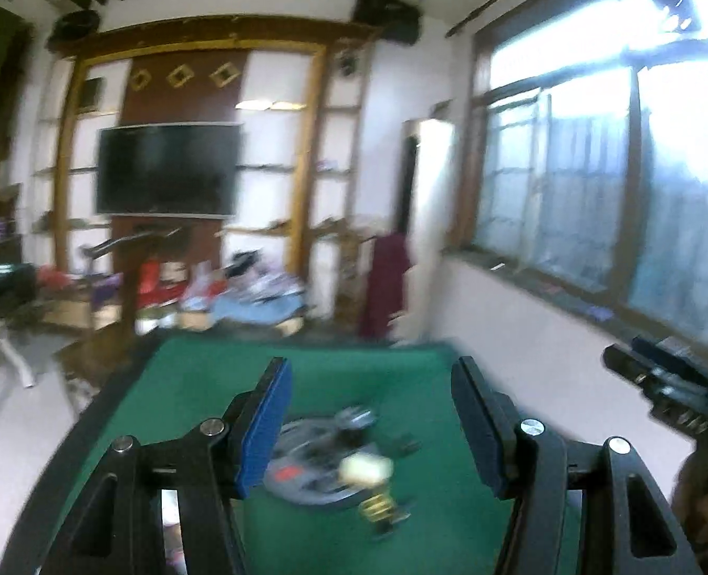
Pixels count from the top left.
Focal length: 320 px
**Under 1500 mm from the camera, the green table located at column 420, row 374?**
Yes.

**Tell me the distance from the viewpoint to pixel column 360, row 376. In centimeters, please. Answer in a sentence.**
The distance between the lens and pixel column 360, row 376 is 72.7 cm.

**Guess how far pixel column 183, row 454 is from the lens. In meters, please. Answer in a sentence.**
Relative to the camera, pixel column 183, row 454 sits at a depth of 0.066 m.

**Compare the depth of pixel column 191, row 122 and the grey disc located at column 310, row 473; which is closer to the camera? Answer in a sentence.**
Between pixel column 191, row 122 and the grey disc located at column 310, row 473, the one more in the foreground is the grey disc located at column 310, row 473.

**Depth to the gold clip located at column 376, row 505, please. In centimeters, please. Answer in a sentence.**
Seen from the camera, the gold clip located at column 376, row 505 lies at a depth of 38.2 cm.

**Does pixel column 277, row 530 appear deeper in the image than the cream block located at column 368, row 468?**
No.

